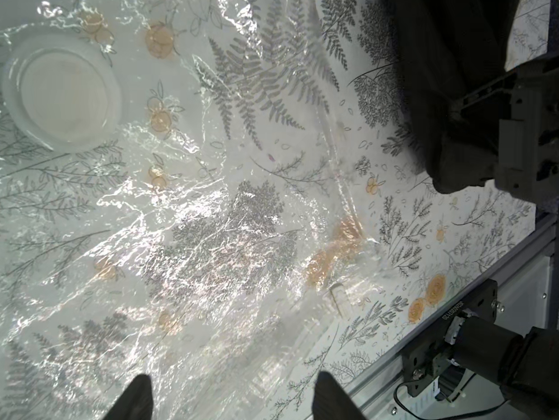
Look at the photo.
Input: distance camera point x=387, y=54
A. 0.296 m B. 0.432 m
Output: A.
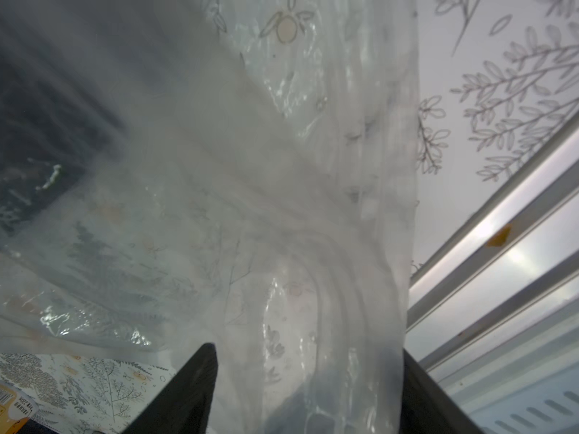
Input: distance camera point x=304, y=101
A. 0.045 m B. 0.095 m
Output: B.
